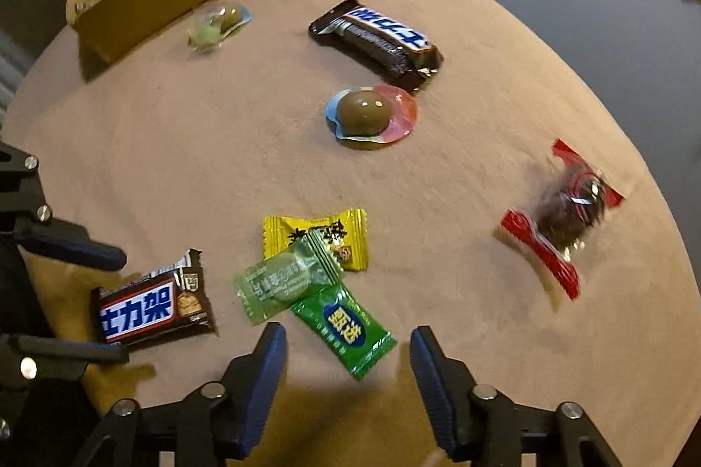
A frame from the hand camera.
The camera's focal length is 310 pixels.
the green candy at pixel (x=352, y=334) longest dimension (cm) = 4.1
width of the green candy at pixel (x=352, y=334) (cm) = 2.2
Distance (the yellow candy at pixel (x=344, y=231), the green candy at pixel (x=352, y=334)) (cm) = 4.5
